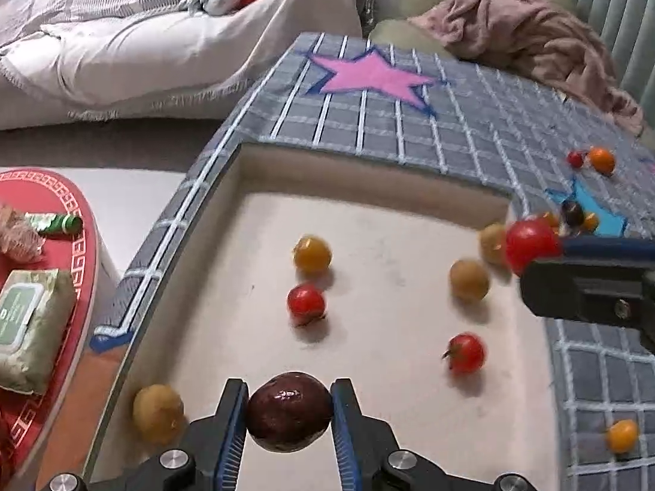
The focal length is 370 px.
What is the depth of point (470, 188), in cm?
23.6
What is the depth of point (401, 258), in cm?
22.8
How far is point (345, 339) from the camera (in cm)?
19.4
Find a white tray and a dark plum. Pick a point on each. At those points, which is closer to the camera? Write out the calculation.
White tray: at (382, 245), depth ≈ 23.3 cm
Dark plum: at (289, 411), depth ≈ 10.3 cm
Depths: 10.3 < 23.3
Closer: dark plum
